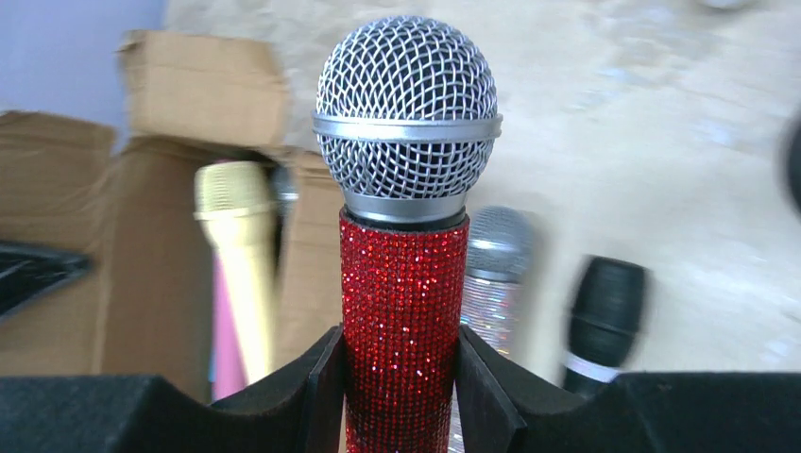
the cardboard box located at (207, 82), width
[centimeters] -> Around 6.1 cm, I'd say.
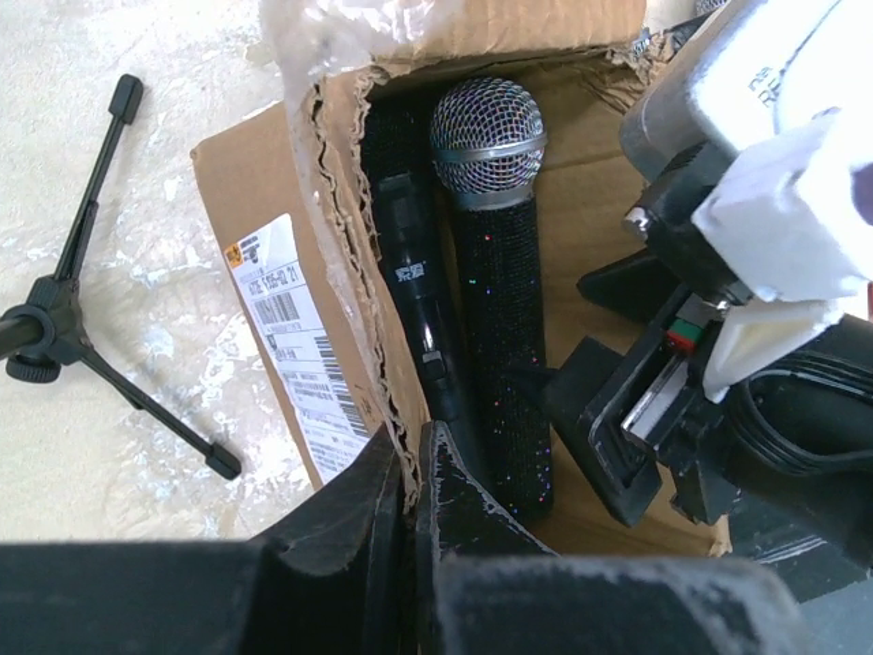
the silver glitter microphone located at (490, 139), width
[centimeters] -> Around 4.8 cm, I'd say.
